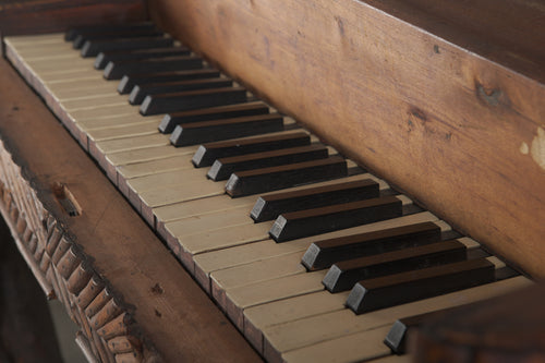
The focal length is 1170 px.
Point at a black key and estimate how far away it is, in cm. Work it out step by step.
Location: (419, 285)
Edges: (347, 301), (493, 268)
Size in pixels = sqrt((493 - 347)^2 + (301 - 268)^2) = 150 px
Actual size: about 7.6 cm
Depth = focal length * actual size / size in pixels = 1170 * 7.6 / 150 = 59.3 cm
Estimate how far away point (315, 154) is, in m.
0.749
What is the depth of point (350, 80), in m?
0.733
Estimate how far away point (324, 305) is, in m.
0.587
